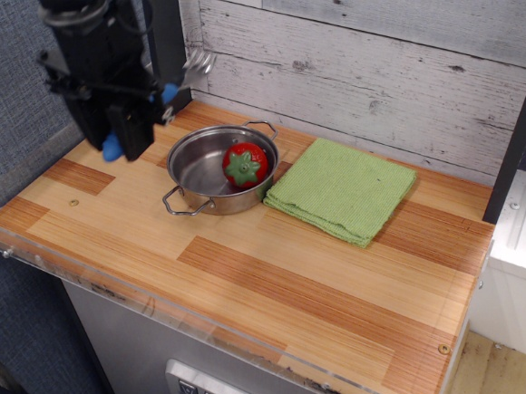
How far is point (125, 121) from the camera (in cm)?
36.2
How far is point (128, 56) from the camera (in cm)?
36.3
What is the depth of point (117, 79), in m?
0.352
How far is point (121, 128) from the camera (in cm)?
36.8
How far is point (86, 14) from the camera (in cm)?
31.9
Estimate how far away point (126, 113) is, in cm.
35.8
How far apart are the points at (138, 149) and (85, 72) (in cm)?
6.2
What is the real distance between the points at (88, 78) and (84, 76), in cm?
0.3
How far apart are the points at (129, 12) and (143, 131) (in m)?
0.082
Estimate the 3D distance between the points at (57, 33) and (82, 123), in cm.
7.0
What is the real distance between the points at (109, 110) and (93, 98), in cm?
2.4
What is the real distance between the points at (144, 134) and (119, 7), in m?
0.089
